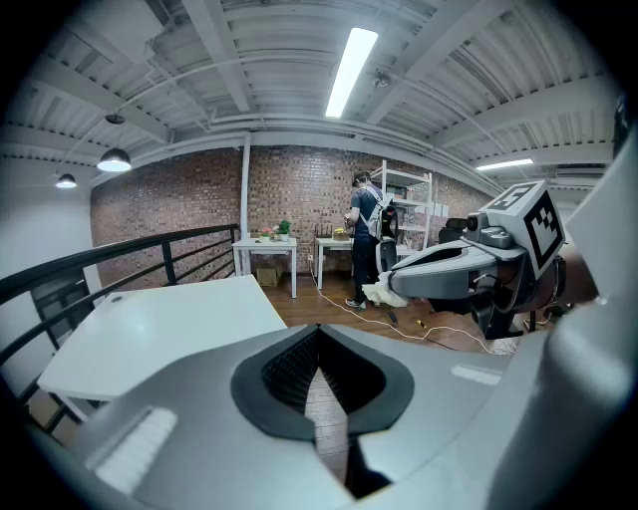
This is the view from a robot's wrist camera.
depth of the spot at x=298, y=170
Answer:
Around 2.38 meters.
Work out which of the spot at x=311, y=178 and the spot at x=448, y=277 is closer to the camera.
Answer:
The spot at x=448, y=277.
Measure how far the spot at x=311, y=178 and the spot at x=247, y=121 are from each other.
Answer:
Around 1.40 meters.
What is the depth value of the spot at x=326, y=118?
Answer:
Around 1.78 meters.
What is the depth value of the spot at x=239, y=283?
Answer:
Around 0.68 meters.
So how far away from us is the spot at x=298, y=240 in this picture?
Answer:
Around 2.62 meters.
